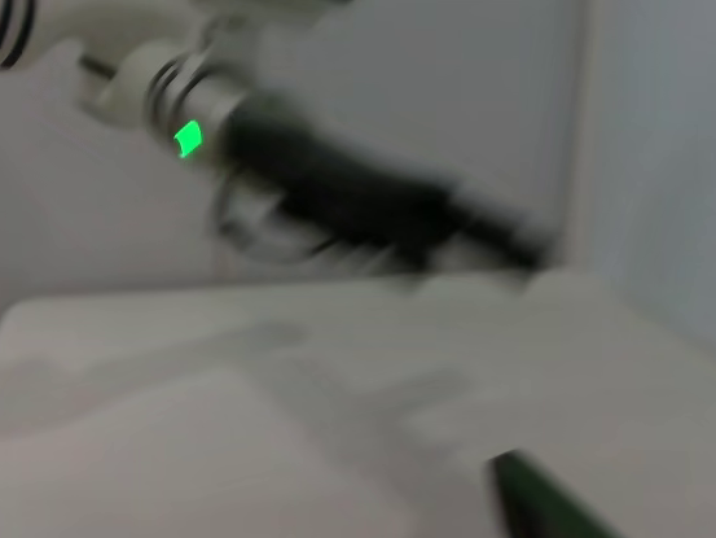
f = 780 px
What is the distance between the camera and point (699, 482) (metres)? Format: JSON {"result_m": 0.580}
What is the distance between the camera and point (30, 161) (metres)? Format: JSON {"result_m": 0.782}
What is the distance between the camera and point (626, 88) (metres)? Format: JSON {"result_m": 0.853}
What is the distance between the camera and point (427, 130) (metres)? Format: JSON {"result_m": 0.885}
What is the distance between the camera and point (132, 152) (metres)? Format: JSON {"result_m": 0.803}
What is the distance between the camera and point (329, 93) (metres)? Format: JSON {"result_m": 0.838}
